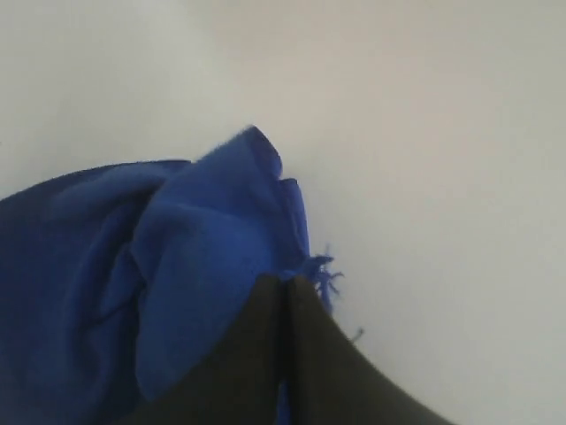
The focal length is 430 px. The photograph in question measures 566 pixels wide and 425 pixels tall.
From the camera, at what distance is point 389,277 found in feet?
0.85

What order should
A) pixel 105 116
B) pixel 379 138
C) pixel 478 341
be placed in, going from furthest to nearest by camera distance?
pixel 105 116 > pixel 379 138 > pixel 478 341

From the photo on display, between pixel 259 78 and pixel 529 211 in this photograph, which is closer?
pixel 529 211

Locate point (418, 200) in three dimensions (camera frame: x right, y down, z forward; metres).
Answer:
(0.084, 0.003, 0.269)

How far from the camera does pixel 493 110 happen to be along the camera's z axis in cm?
27.6

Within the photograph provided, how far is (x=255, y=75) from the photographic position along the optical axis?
332 millimetres

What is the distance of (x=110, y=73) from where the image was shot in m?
0.37

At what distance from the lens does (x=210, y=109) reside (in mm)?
333

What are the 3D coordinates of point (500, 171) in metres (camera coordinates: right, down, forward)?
(0.131, -0.014, 0.263)

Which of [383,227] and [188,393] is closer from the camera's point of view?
[188,393]

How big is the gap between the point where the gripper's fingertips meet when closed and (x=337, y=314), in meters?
0.15

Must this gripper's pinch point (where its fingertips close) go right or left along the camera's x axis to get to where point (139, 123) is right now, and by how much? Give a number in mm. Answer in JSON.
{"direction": "left", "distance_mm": 112}

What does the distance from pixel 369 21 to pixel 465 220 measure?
0.527 ft

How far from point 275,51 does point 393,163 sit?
12.9 cm

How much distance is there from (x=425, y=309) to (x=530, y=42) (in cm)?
18.4

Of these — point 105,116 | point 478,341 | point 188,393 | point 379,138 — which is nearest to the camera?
point 188,393

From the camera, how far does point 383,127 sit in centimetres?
29.1

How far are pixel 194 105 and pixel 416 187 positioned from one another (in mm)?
178

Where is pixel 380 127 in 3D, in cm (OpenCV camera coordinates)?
(6.6, -4.6, 29.2)

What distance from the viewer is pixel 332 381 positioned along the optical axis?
0.07m

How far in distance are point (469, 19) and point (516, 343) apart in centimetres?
20.9

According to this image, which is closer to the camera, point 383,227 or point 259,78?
point 383,227

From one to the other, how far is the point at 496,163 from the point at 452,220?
45 mm

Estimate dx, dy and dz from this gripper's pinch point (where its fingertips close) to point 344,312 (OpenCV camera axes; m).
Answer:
(0.038, 0.038, 0.138)

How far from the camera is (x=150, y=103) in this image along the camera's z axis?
35.0 centimetres

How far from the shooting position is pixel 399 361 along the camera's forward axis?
0.24 m

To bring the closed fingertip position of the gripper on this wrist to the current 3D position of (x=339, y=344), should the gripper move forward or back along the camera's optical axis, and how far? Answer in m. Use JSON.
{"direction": "back", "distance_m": 0.037}
